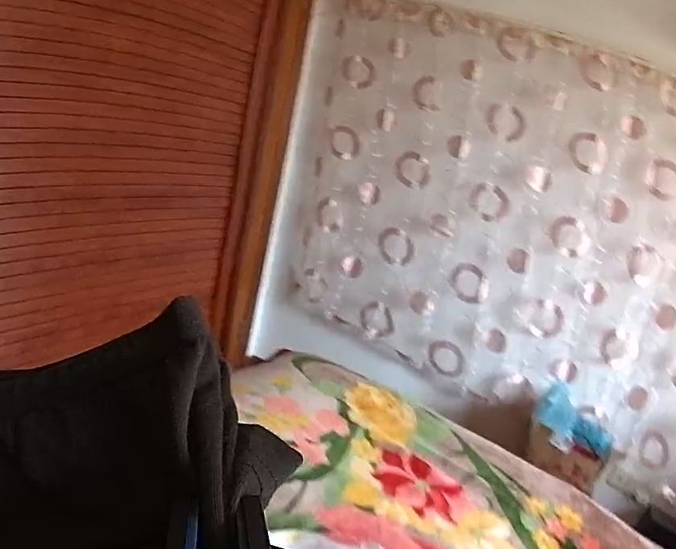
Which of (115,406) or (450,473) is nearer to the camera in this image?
(115,406)

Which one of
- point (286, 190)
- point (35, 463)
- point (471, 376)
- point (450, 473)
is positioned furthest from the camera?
point (286, 190)

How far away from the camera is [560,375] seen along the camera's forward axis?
5.546 ft

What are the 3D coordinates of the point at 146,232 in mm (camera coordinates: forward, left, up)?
(927, 364, 90)

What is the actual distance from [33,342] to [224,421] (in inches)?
30.87

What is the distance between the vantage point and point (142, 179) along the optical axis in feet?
2.884

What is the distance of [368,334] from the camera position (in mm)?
2037

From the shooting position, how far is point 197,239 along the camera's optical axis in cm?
106.8

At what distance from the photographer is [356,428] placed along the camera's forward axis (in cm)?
108.4

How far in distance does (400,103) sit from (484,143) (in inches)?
14.06

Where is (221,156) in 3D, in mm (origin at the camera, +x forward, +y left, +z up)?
(1057, 238, 262)

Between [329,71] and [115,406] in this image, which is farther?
[329,71]

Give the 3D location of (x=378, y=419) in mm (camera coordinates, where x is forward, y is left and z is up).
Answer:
(1153, -102, -334)

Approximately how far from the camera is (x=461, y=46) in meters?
1.755

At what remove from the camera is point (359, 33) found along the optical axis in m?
1.932

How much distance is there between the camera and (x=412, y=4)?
5.961 ft

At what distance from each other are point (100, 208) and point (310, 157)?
1.366m

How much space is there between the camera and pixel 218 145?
103.8cm

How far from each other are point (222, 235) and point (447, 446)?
0.715 metres

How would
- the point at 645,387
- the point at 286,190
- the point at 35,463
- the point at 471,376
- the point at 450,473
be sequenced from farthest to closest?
the point at 286,190, the point at 471,376, the point at 645,387, the point at 450,473, the point at 35,463

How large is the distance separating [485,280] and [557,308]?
0.284 meters

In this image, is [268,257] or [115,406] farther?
[268,257]

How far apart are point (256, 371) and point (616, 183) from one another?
1.375 m
